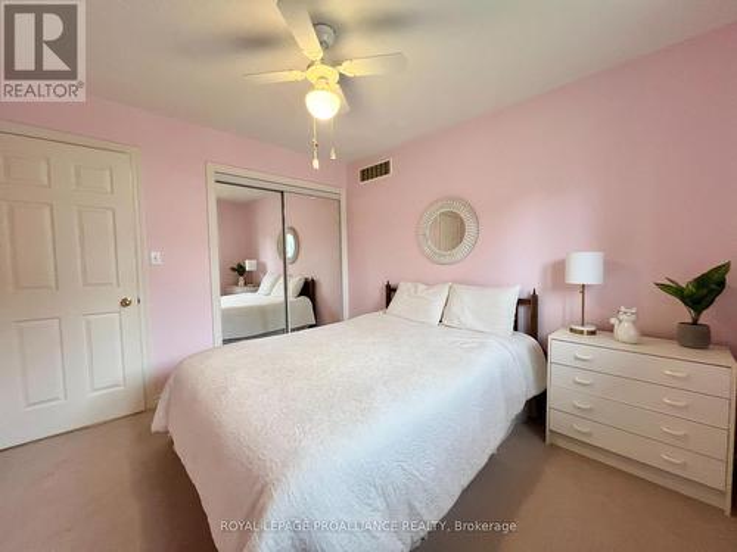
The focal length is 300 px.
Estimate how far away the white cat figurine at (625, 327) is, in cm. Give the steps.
Endpoints: (625, 306), (625, 343)
True span ≈ 22.1 cm
Span in the image = 343 - 306 = 37 px
Depth = focal length * true span / span in the image = 300 * 22.1 / 37 = 179.2 cm
